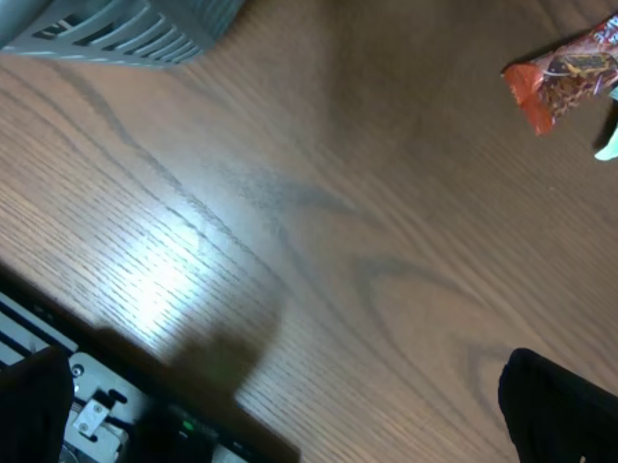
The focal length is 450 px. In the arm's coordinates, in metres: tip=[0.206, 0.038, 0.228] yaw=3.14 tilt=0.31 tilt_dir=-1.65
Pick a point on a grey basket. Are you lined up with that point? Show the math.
Grey basket: pixel (141, 15)
Spot straight below the gripper: (277, 214)
Offset right in the image ~ -0.045 m
Offset up in the image ~ 0.090 m
Image right, in the arm's axes = (cos(yaw), sin(yaw)) = (cos(3.14), sin(3.14)) = (-1.000, 0.002)
Image up, in the arm's axes = (-sin(yaw), cos(yaw)) = (-0.002, -1.000)
Move = offset right * image right + offset up * image up = -0.045 * (-1.000, 0.002) + 0.090 * (-0.002, -1.000) = (0.045, -0.090) m
New position = tip + move = (0.206, 0.038) + (0.045, -0.090) = (0.251, -0.052) m
Length of the move = sqrt(0.045**2 + (-0.090)**2) = 0.101 m
Lined up (within 0.02 m)? 0.101 >= 0.02, so no
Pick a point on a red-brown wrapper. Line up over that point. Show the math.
Red-brown wrapper: pixel (562, 77)
Spot straight below the gripper: (277, 214)
Offset right in the image ~ 0.196 m
Offset up in the image ~ 0.098 m
Image right, in the arm's axes = (cos(yaw), sin(yaw)) = (cos(3.14), sin(3.14)) = (-1.000, 0.002)
Image up, in the arm's axes = (-sin(yaw), cos(yaw)) = (-0.002, -1.000)
Move = offset right * image right + offset up * image up = 0.196 * (-1.000, 0.002) + 0.098 * (-0.002, -1.000) = (-0.196, -0.098) m
New position = tip + move = (0.206, 0.038) + (-0.196, -0.098) = (0.010, -0.060) m
Length of the move = sqrt((-0.196)**2 + (-0.098)**2) = 0.219 m
Lined up before the move (within 0.02 m)? 0.219 >= 0.02, so no
